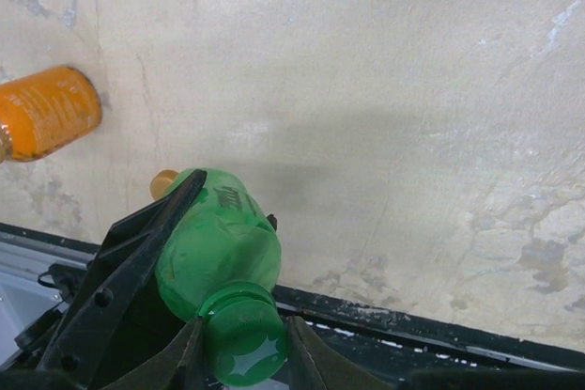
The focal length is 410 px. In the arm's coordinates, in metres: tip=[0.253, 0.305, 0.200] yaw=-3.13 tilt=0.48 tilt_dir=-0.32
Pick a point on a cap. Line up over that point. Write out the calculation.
Cap: at (244, 326)
Going straight down, the gripper lands at: (246, 331)
Gap right in the image ≈ 0.001 m
Gap up in the image ≈ 0.008 m
Image right, in the arm's axes = (cos(yaw), sin(yaw)) = (cos(-3.13), sin(-3.13)) = (-1.000, -0.012)
Image up, in the arm's axes = (-sin(yaw), cos(yaw)) = (0.012, -1.000)
Move = gap right × image right + gap up × image up = 0.001 × (-1.000, -0.012) + 0.008 × (0.012, -1.000) = (-0.001, -0.008) m
Target = tip + move = (0.253, 0.305) + (-0.001, -0.008) = (0.252, 0.297) m
Distance to move = √((-0.001)² + (-0.008)²) = 0.008 m
Lined up already (within 0.02 m)? 0.008 < 0.02, so yes
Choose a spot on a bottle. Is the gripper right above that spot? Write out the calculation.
Bottle: at (37, 112)
Going straight down, the gripper lands at: (246, 331)
Gap right in the image ≈ -0.240 m
Gap up in the image ≈ 0.013 m
Image right, in the arm's axes = (cos(yaw), sin(yaw)) = (cos(-3.13), sin(-3.13)) = (-1.000, -0.012)
Image up, in the arm's axes = (-sin(yaw), cos(yaw)) = (0.012, -1.000)
Move = gap right × image right + gap up × image up = -0.240 × (-1.000, -0.012) + 0.013 × (0.012, -1.000) = (0.240, -0.010) m
Target = tip + move = (0.253, 0.305) + (0.240, -0.010) = (0.493, 0.295) m
Distance to move = √(0.240² + (-0.010)²) = 0.240 m
Lined up (within 0.02 m)? 0.240 ≥ 0.02, so no
